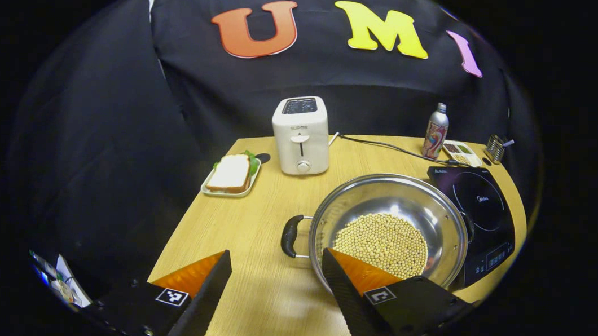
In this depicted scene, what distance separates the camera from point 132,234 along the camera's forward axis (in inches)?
15.75

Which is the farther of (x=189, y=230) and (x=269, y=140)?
(x=269, y=140)

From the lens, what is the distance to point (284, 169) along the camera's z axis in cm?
43.9

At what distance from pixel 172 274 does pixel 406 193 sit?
35.9 cm

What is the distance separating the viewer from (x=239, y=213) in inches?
13.92

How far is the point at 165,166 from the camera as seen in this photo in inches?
21.12

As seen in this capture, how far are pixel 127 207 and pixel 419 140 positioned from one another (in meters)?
1.072

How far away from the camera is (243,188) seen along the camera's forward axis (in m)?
0.383

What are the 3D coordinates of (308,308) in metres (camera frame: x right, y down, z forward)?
(0.021, 0.228, 0.186)

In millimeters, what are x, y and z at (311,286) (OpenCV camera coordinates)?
(25, 202, 218)

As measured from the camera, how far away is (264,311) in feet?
0.596

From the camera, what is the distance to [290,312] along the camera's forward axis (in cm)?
18.0

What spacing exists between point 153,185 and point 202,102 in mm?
399

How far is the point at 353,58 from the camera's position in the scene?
1.522 feet

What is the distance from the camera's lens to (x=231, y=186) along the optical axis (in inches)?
14.96

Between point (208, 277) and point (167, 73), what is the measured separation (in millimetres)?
771

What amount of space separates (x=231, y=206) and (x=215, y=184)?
0.072 meters

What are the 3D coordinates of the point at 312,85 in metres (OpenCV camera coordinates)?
(0.049, -0.304, 0.530)

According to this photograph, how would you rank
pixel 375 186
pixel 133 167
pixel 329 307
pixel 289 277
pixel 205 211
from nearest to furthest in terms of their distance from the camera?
pixel 329 307 → pixel 289 277 → pixel 375 186 → pixel 205 211 → pixel 133 167

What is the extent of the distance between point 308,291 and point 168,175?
641 mm

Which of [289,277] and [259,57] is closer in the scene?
[289,277]

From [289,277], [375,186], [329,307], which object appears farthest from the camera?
[375,186]

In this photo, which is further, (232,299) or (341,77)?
(341,77)
